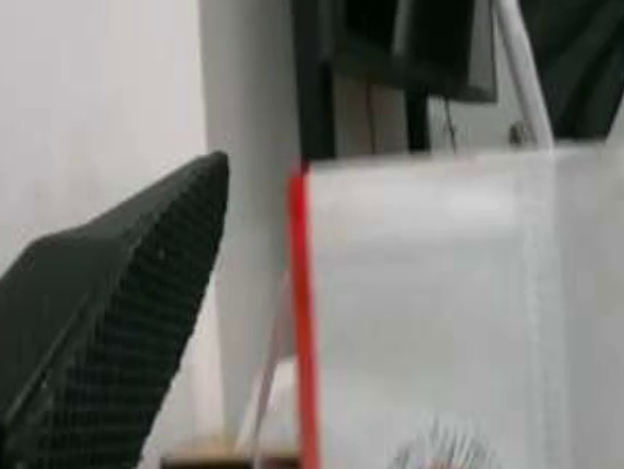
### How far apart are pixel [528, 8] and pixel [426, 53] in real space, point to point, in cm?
Approximately 28.4 centimeters

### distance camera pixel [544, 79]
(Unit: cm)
Approximately 123.4 centimeters

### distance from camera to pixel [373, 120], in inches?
Approximately 49.5 inches

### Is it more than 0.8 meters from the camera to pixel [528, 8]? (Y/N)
Y

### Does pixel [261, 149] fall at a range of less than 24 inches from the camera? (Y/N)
N

